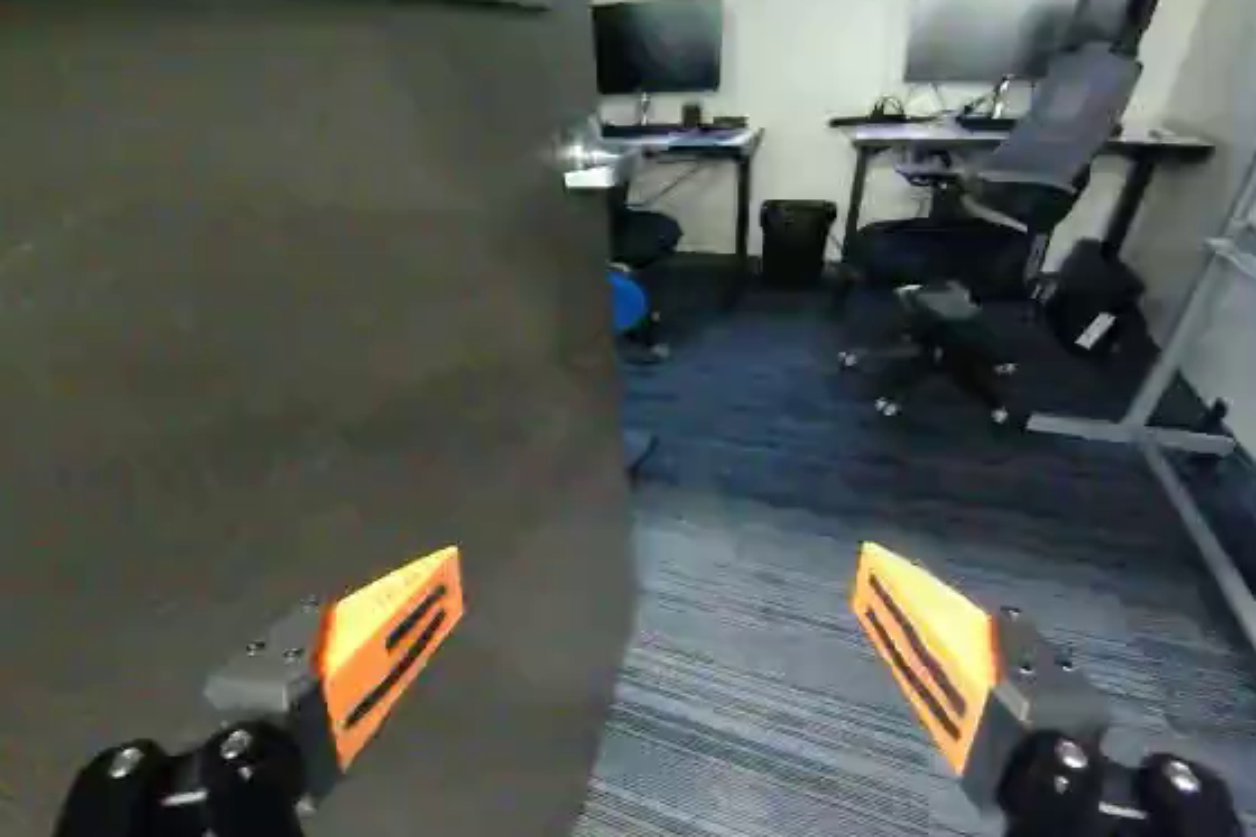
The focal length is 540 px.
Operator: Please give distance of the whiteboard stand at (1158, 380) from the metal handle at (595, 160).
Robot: 1.74m
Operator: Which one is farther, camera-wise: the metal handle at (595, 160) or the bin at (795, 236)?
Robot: the bin
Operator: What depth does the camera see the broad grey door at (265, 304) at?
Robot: 0.27m
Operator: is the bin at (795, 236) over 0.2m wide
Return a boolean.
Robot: true
